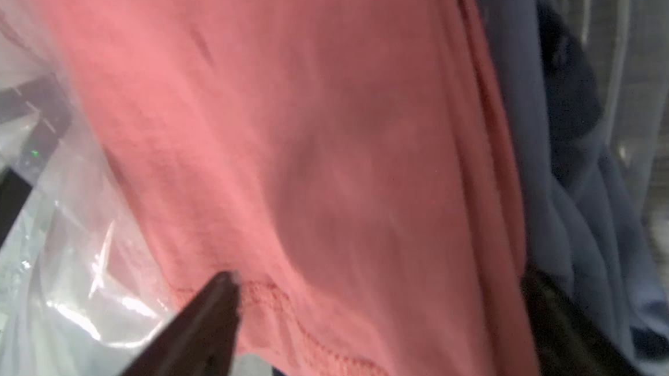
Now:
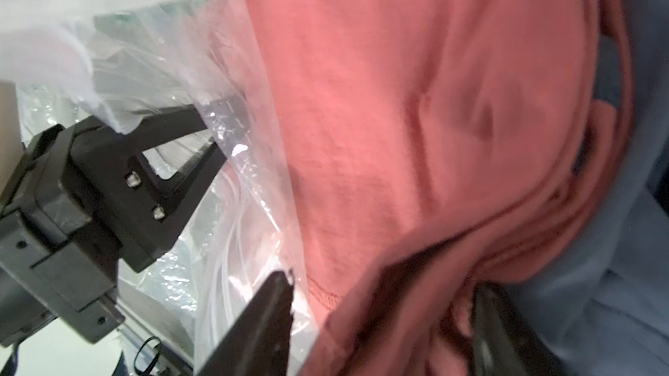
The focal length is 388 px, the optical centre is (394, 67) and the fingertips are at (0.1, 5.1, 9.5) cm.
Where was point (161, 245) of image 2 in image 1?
out of view
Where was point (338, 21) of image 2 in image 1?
out of view
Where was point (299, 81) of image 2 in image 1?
[81, 42]
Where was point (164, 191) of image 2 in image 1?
out of view
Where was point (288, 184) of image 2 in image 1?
[108, 172]
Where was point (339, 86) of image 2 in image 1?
[123, 41]
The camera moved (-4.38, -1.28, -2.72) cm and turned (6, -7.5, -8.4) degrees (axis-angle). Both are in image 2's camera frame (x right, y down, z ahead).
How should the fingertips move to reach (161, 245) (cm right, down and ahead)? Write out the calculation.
In image 1: out of view, so can't triangulate
Estimated depth ≈ 18.0 cm
Right of the camera ≈ -10.8 cm
Down from the camera ≈ 7.7 cm
From the fingertips = (right, down, depth) − fingertips = (-10.8, 7.7, 18.0) − (0.1, 5.1, 9.5) = (-10.9, 2.6, 8.5) cm
Would the fingertips close on that exact spot? no
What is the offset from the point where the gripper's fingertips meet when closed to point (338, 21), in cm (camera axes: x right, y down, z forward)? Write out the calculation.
In image 1: out of view, so can't triangulate
Estimated depth ≈ 13.3 cm
Right of the camera = (x − centre x) × depth ÷ focal length = (338 − 394) × 13.3 ÷ 388 = -1.9 cm
Down from the camera = (y − centre y) × depth ÷ focal length = (21 − 67) × 13.3 ÷ 388 = -1.6 cm
From the fingertips = (right, down, depth) − fingertips = (-1.9, -1.6, 13.3) − (0.1, 5.1, 9.5) = (-2.0, -6.7, 3.8) cm
Would the fingertips close on that exact spot? no
